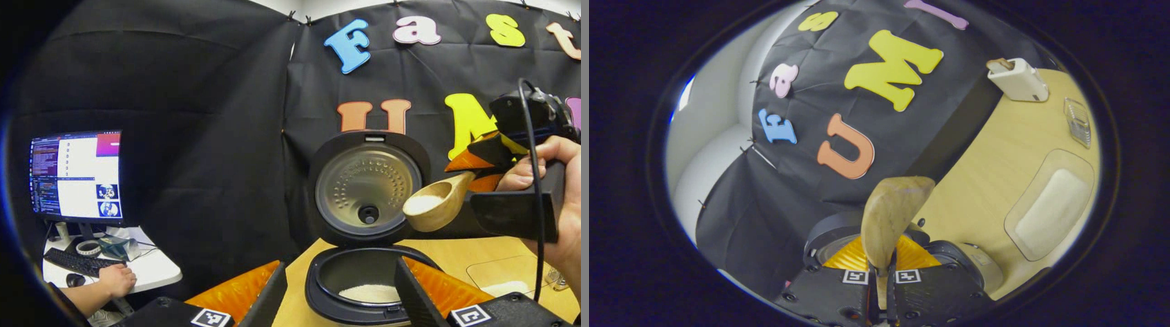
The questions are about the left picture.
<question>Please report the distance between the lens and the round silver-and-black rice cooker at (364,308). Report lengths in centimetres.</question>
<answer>19.2 cm.</answer>
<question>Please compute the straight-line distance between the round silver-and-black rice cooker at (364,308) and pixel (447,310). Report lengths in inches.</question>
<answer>7.1 in.</answer>
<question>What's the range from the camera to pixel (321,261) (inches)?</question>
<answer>12.4 in.</answer>
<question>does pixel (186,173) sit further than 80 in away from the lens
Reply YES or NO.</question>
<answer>NO.</answer>
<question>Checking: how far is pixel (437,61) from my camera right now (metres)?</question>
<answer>0.642 m.</answer>
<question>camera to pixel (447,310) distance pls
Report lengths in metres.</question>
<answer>0.056 m.</answer>
